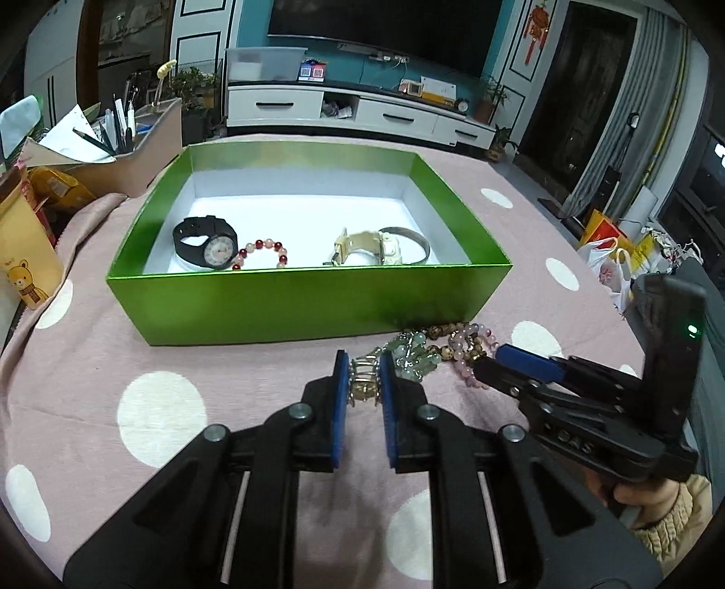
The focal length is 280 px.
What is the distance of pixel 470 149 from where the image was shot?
81.86 inches

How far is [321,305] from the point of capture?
16.7 centimetres

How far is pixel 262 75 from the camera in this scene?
123.6cm

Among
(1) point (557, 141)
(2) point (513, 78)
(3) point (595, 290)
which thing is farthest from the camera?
(1) point (557, 141)

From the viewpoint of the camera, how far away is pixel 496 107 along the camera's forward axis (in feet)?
6.25

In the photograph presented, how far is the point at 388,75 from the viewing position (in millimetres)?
1637

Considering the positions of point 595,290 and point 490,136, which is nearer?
point 595,290

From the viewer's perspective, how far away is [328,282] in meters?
0.15

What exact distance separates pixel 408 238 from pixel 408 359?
0.16 m

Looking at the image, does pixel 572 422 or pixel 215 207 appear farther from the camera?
pixel 215 207

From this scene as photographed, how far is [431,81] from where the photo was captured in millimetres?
1699

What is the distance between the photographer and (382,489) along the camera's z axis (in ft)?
0.45

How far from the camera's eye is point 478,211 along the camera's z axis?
1.330 feet

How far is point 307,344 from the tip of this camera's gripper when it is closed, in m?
0.08

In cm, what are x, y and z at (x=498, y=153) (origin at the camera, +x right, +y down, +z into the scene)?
(127.1, -124.7, 216.0)

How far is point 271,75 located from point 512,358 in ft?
6.01

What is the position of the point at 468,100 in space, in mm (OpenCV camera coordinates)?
(867, -1526, 1776)

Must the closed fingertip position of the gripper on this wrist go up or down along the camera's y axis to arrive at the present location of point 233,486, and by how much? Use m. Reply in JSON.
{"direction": "down", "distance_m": 0.024}

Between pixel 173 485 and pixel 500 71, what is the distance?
2817 mm

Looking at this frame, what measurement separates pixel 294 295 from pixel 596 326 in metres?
0.39

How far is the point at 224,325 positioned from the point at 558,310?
1.168ft

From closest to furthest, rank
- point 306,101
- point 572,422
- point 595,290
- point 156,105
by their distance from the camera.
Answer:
point 572,422, point 156,105, point 595,290, point 306,101

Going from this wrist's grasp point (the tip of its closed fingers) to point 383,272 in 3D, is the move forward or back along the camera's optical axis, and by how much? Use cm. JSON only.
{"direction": "forward", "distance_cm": 2.8}

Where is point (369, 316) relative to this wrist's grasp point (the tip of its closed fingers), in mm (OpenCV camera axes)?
(5, -15, 60)

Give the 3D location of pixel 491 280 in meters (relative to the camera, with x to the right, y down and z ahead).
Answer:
(0.098, -0.005, 0.194)

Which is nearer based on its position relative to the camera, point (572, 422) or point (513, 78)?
point (572, 422)

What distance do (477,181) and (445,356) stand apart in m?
0.44
